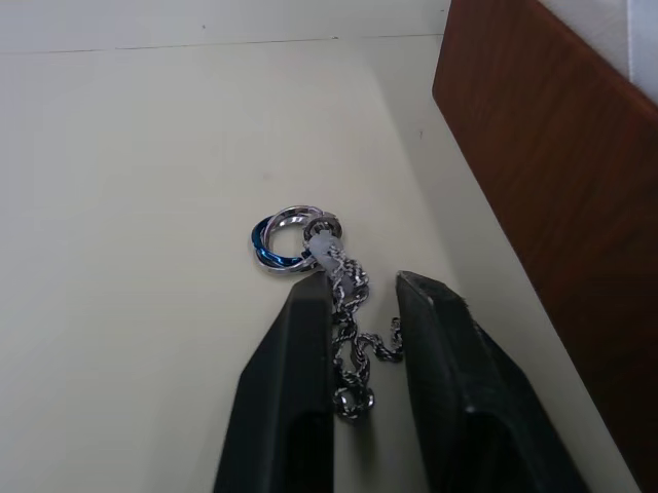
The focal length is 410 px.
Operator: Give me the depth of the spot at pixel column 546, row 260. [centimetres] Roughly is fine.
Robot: About 10 centimetres.
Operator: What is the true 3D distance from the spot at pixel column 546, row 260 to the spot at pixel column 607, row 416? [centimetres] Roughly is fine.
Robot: About 4 centimetres.
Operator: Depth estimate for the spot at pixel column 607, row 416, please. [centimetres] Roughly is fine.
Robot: About 8 centimetres.
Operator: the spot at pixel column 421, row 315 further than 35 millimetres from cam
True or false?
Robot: True.
